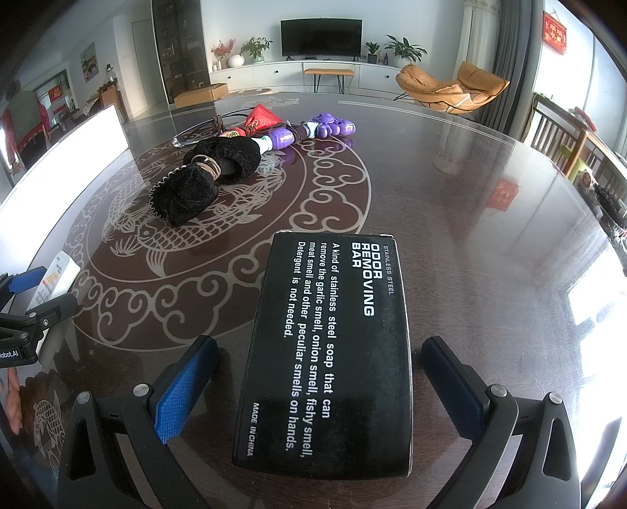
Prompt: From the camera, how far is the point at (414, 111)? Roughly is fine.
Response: 34 cm

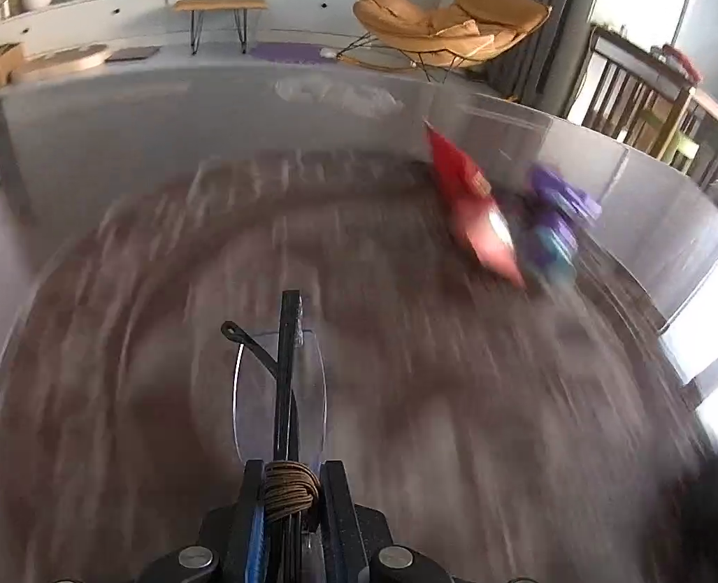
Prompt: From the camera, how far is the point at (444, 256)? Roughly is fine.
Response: 21 cm

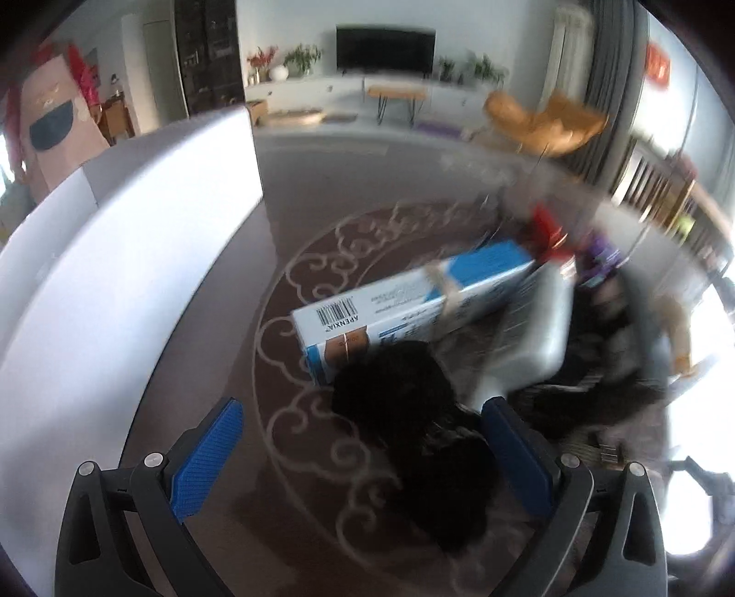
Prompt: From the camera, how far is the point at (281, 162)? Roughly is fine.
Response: 33 cm

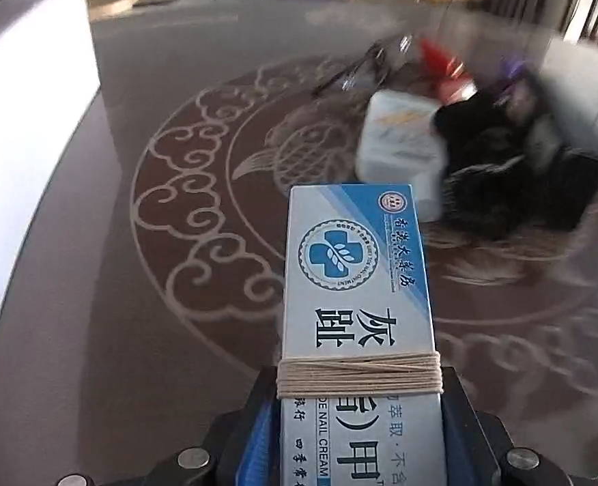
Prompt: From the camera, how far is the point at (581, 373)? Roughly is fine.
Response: 16 cm

